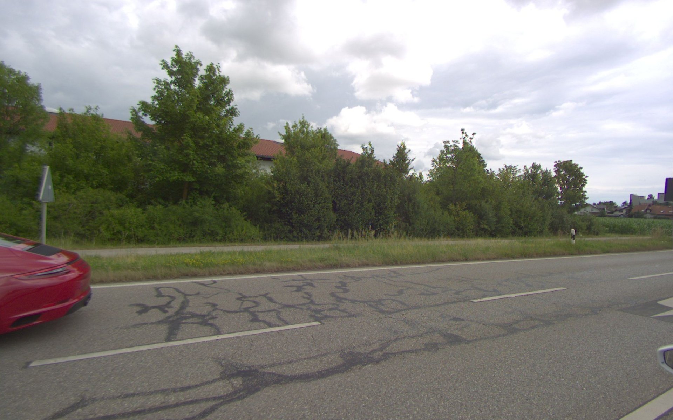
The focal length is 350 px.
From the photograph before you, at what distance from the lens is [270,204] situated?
17150mm

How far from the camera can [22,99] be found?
16.9m

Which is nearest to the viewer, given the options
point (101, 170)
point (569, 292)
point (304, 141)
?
point (569, 292)

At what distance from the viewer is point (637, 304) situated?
6032mm

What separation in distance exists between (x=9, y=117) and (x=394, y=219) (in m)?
19.9

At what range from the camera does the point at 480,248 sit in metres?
12.7

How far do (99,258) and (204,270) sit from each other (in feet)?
12.5

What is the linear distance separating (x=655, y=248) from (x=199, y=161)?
22995 mm

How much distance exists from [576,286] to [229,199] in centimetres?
1497

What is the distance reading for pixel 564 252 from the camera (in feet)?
47.7

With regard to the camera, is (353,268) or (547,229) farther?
(547,229)

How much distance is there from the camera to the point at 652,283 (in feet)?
25.9

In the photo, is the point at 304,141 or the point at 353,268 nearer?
the point at 353,268

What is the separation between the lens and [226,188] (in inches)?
665

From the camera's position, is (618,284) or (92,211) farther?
(92,211)

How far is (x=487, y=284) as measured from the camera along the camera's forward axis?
289 inches

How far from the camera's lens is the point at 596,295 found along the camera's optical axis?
260 inches

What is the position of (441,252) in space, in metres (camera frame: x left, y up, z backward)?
(-3.45, -1.29, -11.59)

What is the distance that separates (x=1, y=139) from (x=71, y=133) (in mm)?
4720

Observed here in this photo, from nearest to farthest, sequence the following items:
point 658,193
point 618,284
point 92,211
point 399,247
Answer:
point 618,284
point 399,247
point 92,211
point 658,193

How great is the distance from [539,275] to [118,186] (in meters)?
18.2

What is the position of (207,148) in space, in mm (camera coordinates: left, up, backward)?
(5769, 2725, -15158)

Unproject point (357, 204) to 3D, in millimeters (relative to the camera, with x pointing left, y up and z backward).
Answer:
(-973, 394, -18832)
